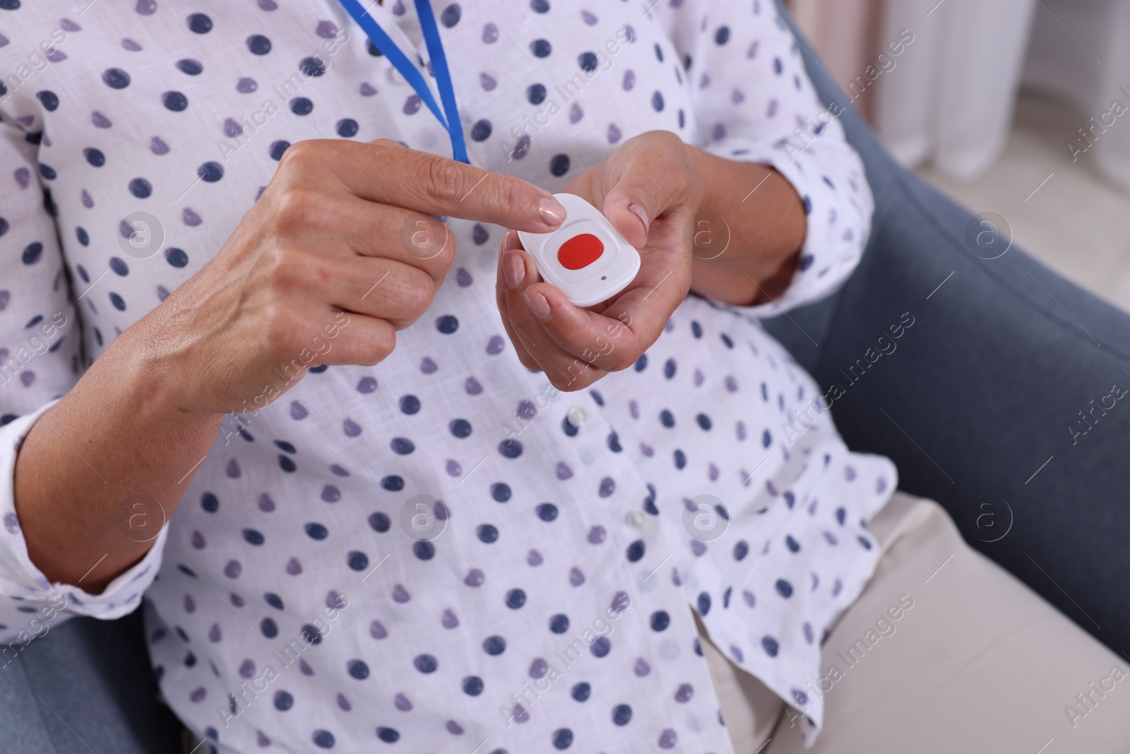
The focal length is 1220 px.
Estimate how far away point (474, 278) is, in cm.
47.8
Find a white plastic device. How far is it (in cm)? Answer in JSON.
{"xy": [583, 254], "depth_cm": 42.5}
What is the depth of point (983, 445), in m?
0.62
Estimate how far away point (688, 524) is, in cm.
52.0
